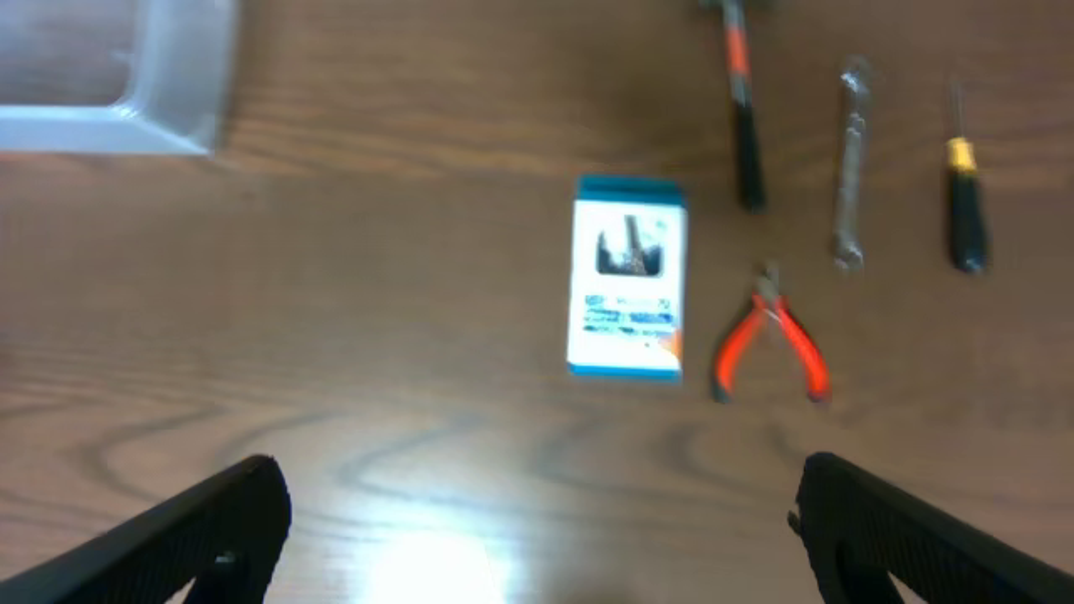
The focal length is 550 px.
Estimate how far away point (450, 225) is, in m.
0.412
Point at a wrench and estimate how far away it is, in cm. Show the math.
Pixel: (848, 252)
Edge pixels: (848, 270), (856, 58)
Span in pixels = sqrt((856 - 848)**2 + (270 - 58)**2) = 212 px
Actual span ~ 16.8 cm
Distance = focal length * actual span / span in pixels = 550 * 16.8 / 212 = 43.6 cm
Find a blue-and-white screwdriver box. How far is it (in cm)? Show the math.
Pixel: (628, 257)
Edge pixels: (624, 377), (631, 179)
Span in pixels = sqrt((631 - 624)**2 + (377 - 179)**2) = 198 px
Actual span ~ 14.9 cm
Distance = focal length * actual span / span in pixels = 550 * 14.9 / 198 = 41.4 cm
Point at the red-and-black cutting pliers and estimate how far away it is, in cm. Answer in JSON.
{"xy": [769, 304], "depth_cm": 39.1}
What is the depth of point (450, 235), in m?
0.412
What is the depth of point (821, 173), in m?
0.410
